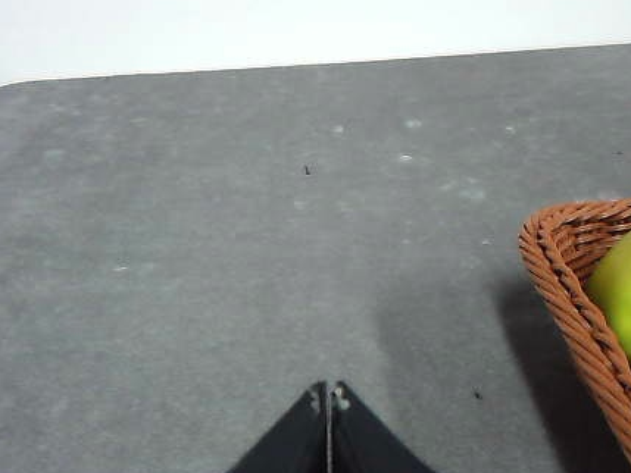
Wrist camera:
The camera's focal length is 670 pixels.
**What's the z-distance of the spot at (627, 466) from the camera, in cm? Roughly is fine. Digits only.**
26

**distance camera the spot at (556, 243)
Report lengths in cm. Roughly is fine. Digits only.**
29

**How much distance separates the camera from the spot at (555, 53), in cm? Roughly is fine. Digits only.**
73

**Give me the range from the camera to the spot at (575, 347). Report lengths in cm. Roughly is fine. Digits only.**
23

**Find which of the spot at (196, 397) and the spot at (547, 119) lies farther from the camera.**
spot at (547, 119)

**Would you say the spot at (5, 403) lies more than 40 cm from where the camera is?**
no

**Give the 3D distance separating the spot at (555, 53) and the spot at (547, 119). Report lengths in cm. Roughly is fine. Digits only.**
20

